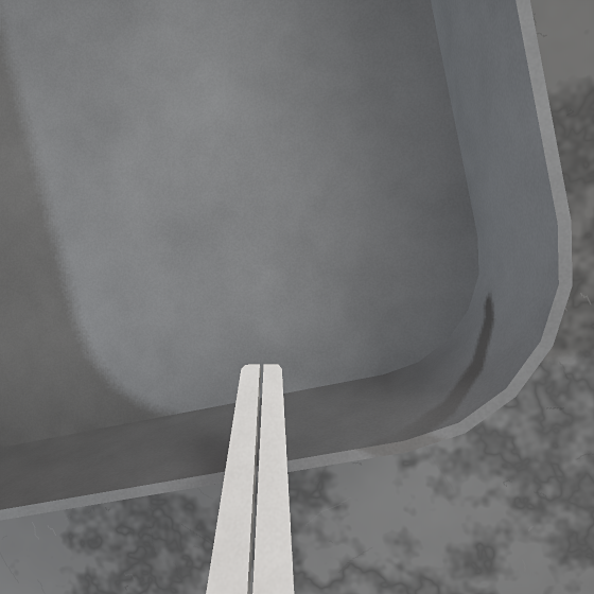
The estimated distance from point (x=333, y=231) to the bin seen at (x=265, y=232) is 0.027 meters.
In this image, the depth of point (x=366, y=59) is roughly 0.169 meters.
By my estimate, the bin seen at (x=265, y=232) is 0.179 meters from the camera.
Measured point to point, point (x=372, y=250) and point (x=546, y=403) are 0.090 meters apart.
The distance between the lens and point (x=248, y=300) is 0.182 meters.
The picture puts point (x=333, y=231) at a depth of 0.176 meters.
